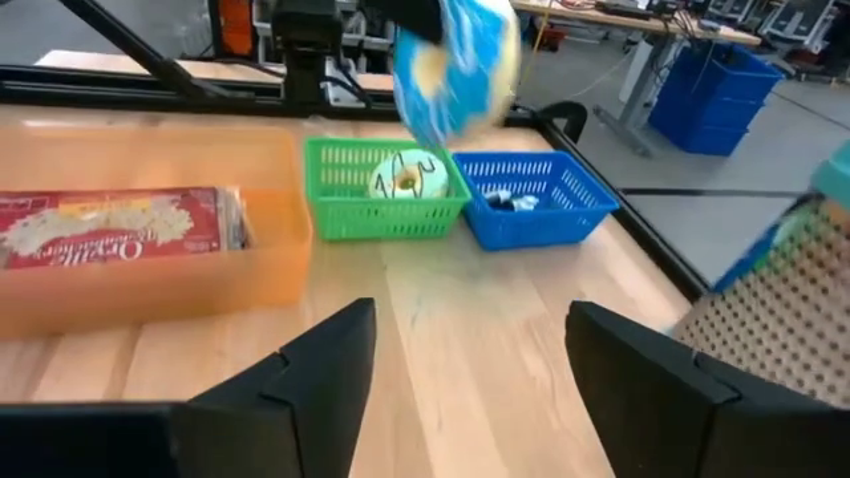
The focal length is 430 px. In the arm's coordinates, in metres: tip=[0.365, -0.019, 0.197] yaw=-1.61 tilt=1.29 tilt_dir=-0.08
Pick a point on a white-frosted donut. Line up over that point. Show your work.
White-frosted donut: at (403, 178)
Where the gripper would land: below the image
Error right in the image ≈ -0.017 m
Error up in the image ≈ 0.308 m
Image right, in the arm's axes = (cos(yaw), sin(yaw)) = (cos(-1.61), sin(-1.61)) = (-0.039, -0.999)
Image up, in the arm's axes = (-sin(yaw), cos(yaw)) = (0.999, -0.039)
Move = error right · image right + error up · image up = -0.017 · (-0.039, -0.999) + 0.308 · (0.999, -0.039) = (0.308, 0.005) m
New position = tip + move = (0.365, -0.019) + (0.308, 0.005) = (0.673, -0.014) m
Distance to move = √(0.308² + 0.005²) = 0.308 m
Lined up before the move (within 0.02 m)? 0.308 ≥ 0.02, so no
